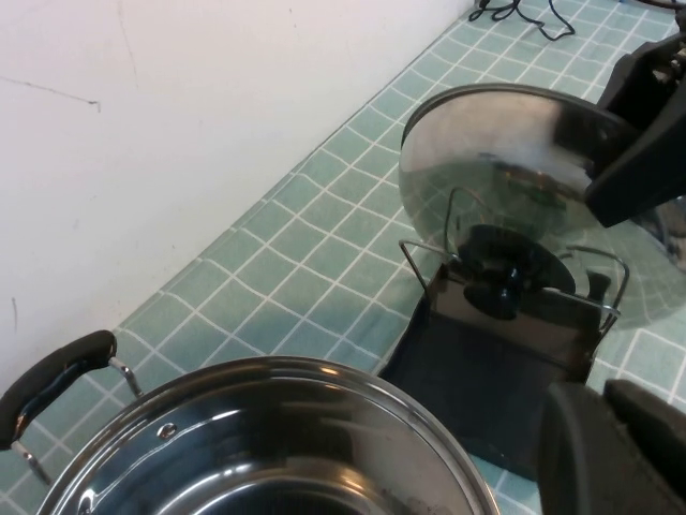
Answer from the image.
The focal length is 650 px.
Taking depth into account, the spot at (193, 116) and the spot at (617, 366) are 15.3 inches apart.
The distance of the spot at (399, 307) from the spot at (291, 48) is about 9.6 inches.
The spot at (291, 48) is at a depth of 22.3 inches.
